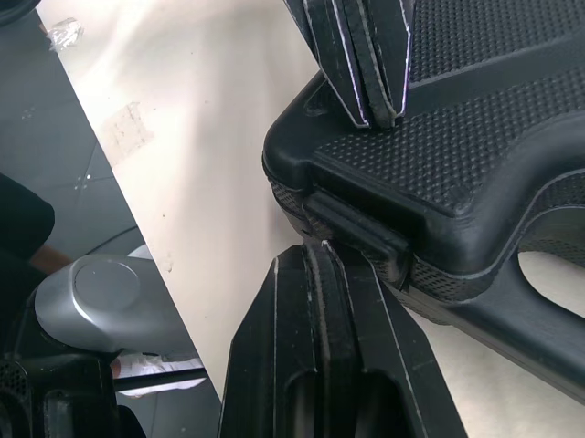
**Please determine whether the point at column 48, row 349 is closer to the camera than the point at column 366, row 35.
(A) No (B) Yes**
(A) No

**Distance from the point at column 315, row 316 to the point at column 48, row 349?
(A) 187 millimeters (B) 331 millimeters (C) 106 millimeters**
(B) 331 millimeters

**Estimate how far from the lens the point at column 315, row 316 is.
(A) 64 millimeters (B) 111 millimeters**
(A) 64 millimeters

**How far away does the point at column 345, row 300 sit from the point where this was shot?
(A) 194 millimeters (B) 136 millimeters (C) 95 millimeters (D) 66 millimeters**
(D) 66 millimeters

**Report the depth value at the point at column 220, row 30.
(A) 241 millimeters (B) 488 millimeters**
(A) 241 millimeters

**What's the camera depth reading for the point at column 398, row 109?
(A) 51 millimeters (B) 82 millimeters**
(B) 82 millimeters

